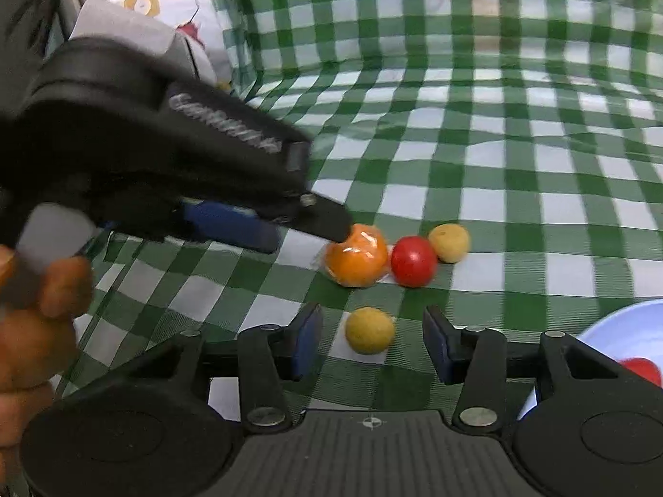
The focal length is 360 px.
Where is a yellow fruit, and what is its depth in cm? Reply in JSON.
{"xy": [369, 329], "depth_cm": 18.4}
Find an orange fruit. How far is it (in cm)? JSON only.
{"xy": [356, 262], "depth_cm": 21.0}
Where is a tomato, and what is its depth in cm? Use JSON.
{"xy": [414, 262], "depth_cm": 21.2}
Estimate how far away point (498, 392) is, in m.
0.065
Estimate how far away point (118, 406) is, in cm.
4.8
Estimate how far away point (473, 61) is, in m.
0.419
